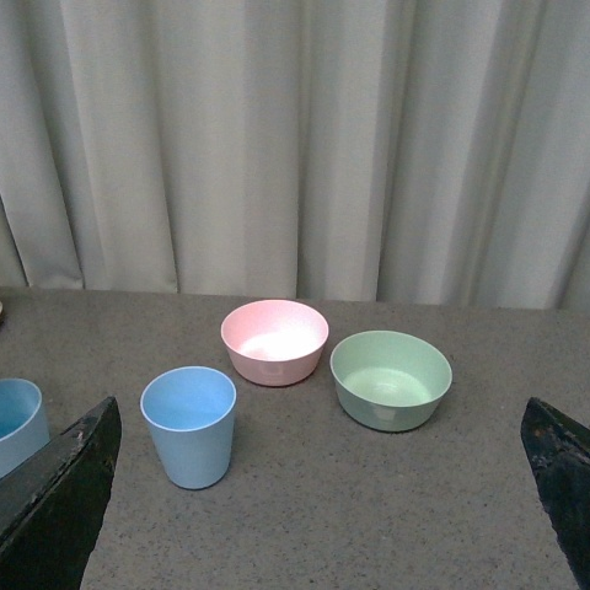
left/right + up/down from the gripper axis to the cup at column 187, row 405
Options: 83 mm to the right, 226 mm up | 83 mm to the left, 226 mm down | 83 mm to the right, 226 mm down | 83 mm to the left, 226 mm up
83 mm to the left, 226 mm down
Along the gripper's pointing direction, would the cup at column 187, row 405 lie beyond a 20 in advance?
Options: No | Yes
No
